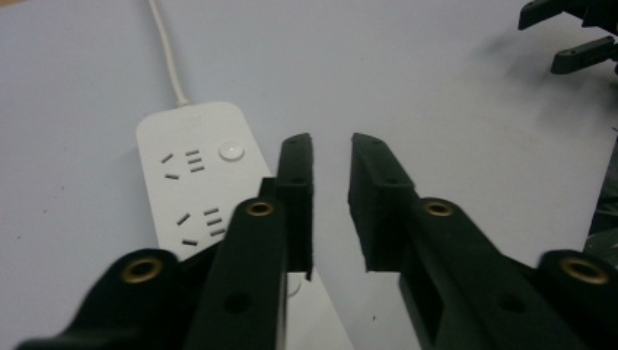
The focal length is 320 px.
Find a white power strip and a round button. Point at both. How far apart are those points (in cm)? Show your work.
White power strip: at (204, 166), depth ≈ 18.6 cm
Round button: at (231, 149), depth ≈ 19.4 cm
Offset in the image plane ≈ 1.7 cm
Depth offset = 19.4 − 18.6 = 0.8 cm
Distance = √(offset in the image plane² + depth offset²) = √(1.7² + 0.8²) = 1.9 cm
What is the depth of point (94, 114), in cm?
24.0
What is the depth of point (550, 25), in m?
0.425
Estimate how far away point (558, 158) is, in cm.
27.3
